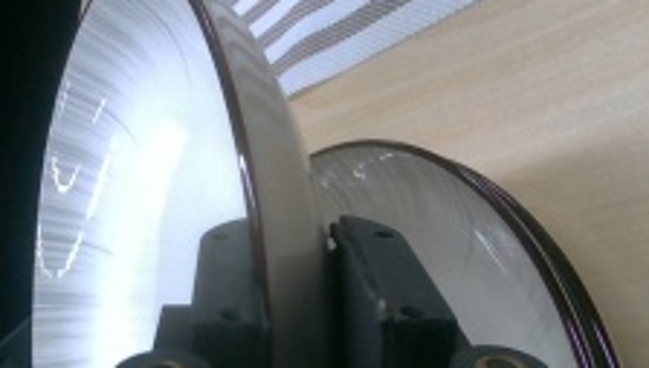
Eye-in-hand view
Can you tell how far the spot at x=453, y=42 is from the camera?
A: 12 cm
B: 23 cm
B
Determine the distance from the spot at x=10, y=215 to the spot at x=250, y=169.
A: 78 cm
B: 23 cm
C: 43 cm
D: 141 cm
D
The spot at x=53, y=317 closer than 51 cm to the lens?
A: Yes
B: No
A
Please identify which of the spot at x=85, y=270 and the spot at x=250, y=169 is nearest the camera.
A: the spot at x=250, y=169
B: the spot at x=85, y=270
A
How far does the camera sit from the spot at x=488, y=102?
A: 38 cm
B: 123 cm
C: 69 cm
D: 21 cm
D
